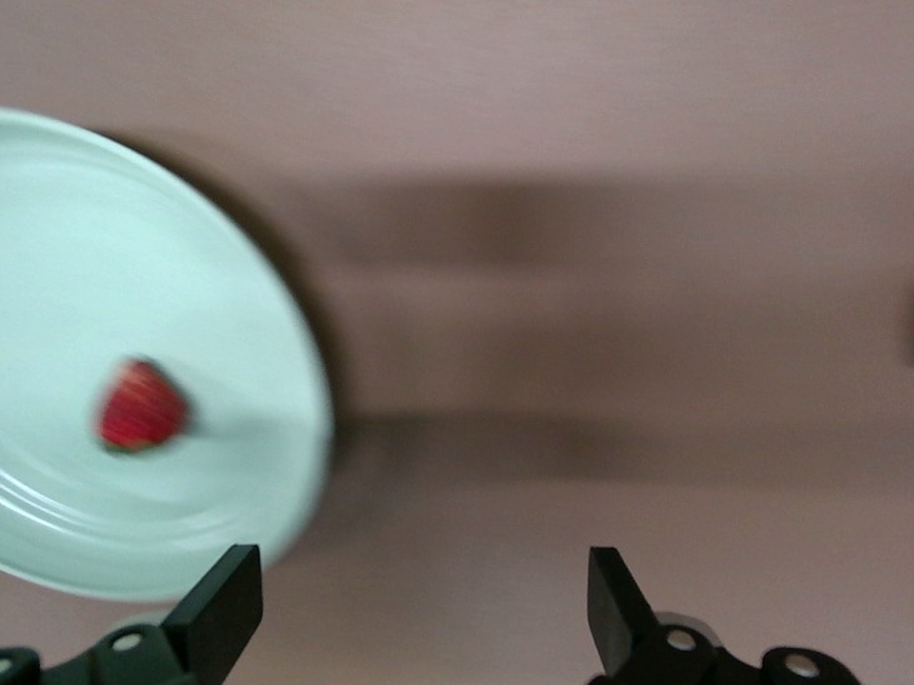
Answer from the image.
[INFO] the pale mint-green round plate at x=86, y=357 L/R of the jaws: left
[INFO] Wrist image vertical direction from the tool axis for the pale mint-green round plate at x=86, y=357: up
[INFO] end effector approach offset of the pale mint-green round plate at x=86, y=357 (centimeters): 6.4
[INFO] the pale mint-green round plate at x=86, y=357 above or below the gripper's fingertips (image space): above
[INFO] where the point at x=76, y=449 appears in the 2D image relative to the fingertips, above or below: above
